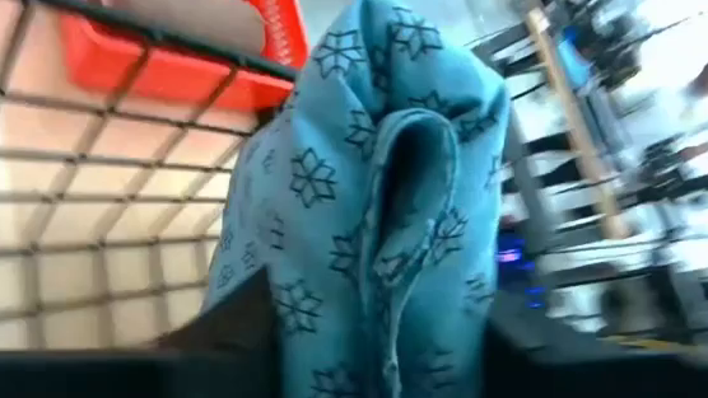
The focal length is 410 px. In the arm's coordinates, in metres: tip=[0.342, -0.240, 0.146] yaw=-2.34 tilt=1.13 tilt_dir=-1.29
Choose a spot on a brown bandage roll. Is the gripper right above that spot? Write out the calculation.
Brown bandage roll: at (199, 13)
Where the gripper would land: (119, 341)
Error right in the picture ≈ -0.018 m (as if seen from straight overhead; perspective puts the point's pixel right of the landing spot)
Error up in the picture ≈ 0.183 m
Picture right, in the arm's axes = (cos(yaw), sin(yaw)) = (cos(-2.34), sin(-2.34)) = (-0.696, -0.718)
Picture up, in the arm's axes = (-sin(yaw), cos(yaw)) = (0.718, -0.696)
Move = error right * picture right + error up * picture up = -0.018 * (-0.696, -0.718) + 0.183 * (0.718, -0.696) = (0.144, -0.114) m
Target = tip + move = (0.342, -0.240) + (0.144, -0.114) = (0.486, -0.354) m
Length of the move = sqrt(0.144^2 + (-0.114)^2) = 0.184 m
Lined up (within 0.02 m)? 0.184 >= 0.02, so no
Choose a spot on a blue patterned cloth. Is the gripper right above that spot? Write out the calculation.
Blue patterned cloth: at (363, 211)
Where the gripper would land: (119, 341)
Error right in the picture ≈ -0.031 m (as if seen from straight overhead; perspective puts the point's pixel right of the landing spot)
Error up in the picture ≈ -0.006 m (as if seen from straight overhead; perspective puts the point's pixel above the landing spot)
Picture right, in the arm's axes = (cos(yaw), sin(yaw)) = (cos(-2.34), sin(-2.34)) = (-0.696, -0.718)
Picture up, in the arm's axes = (-sin(yaw), cos(yaw)) = (0.718, -0.696)
Move = error right * picture right + error up * picture up = -0.031 * (-0.696, -0.718) + (-0.006) * (0.718, -0.696) = (0.017, 0.026) m
Target = tip + move = (0.342, -0.240) + (0.017, 0.026) = (0.359, -0.214) m
Length of the move = sqrt(0.017^2 + 0.026^2) = 0.031 m
Lined up (within 0.02 m)? 0.031 >= 0.02, so no
